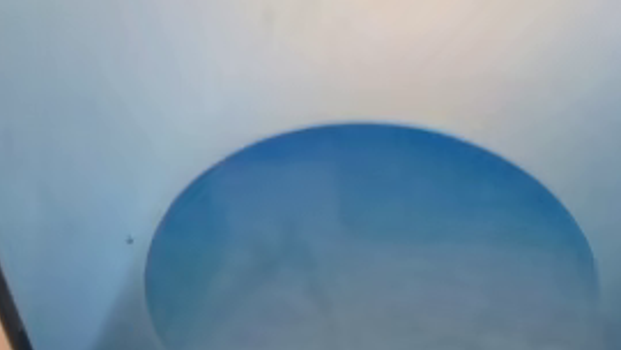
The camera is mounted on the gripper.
<question>Where along the depth axis is the spot at pixel (362,67), counting from the camera? A rough figure will do.</question>
<answer>6 centimeters</answer>
<question>How much distance separates the camera from the spot at pixel (539,291)? A rough figure will do.</question>
<answer>7 centimeters</answer>
<question>From the camera, how far is the spot at pixel (366,245)? A rough figure will do.</question>
<answer>7 centimeters</answer>
<question>I'd like the distance from the camera to the spot at pixel (617,312). A rough figure will do.</question>
<answer>7 centimeters</answer>
<question>From where this photo was taken, how far away is the spot at pixel (525,236)? A rough figure will do.</question>
<answer>7 centimeters</answer>
